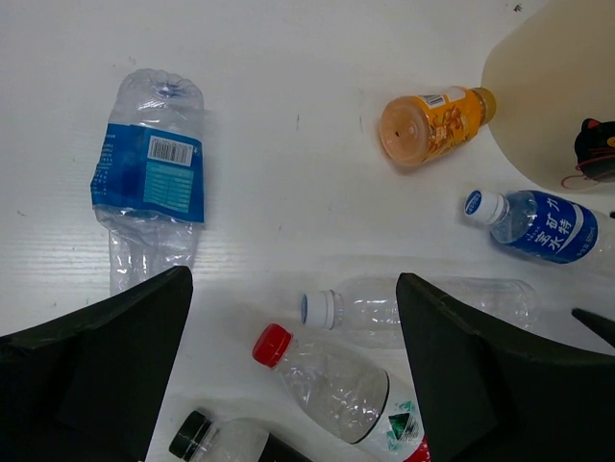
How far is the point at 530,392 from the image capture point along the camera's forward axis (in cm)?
5.9

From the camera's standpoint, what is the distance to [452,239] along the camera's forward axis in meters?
0.382

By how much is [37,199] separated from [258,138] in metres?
0.186

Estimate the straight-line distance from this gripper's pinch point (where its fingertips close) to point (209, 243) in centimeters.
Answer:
19.0

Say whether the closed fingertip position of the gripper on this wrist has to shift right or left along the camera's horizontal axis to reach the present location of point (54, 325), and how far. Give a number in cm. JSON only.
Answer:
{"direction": "left", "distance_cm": 5.2}

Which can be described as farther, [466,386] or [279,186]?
[279,186]

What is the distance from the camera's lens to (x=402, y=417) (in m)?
0.282

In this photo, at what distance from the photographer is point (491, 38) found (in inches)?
17.01

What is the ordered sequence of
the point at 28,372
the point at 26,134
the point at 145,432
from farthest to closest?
the point at 26,134
the point at 145,432
the point at 28,372

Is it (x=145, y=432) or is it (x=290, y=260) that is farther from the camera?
(x=290, y=260)

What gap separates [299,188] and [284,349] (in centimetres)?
14.5

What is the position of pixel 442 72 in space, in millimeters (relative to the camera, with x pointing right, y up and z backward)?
(147, 176, -408)

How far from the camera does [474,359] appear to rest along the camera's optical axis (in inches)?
3.10

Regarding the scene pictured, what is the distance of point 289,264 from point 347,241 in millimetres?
59

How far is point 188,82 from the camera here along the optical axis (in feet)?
0.963

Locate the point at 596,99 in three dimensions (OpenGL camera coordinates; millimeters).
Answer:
(242, 113, -314)

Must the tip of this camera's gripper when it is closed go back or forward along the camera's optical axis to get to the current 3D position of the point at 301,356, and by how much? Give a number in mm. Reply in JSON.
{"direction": "forward", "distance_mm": 152}

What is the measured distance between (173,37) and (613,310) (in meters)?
0.543

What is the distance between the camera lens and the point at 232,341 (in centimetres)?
31.7

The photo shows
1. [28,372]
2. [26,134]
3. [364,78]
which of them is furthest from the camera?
[364,78]

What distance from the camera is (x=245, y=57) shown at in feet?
1.159

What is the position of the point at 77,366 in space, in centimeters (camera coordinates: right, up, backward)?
(-4.8, -2.7, -7.8)

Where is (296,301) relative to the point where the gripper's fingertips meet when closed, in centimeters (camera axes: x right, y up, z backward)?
(-0.4, -4.3, -18.5)

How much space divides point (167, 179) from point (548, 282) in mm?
396

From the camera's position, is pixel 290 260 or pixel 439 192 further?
pixel 439 192

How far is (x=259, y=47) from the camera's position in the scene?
358mm

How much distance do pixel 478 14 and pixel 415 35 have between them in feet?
0.303
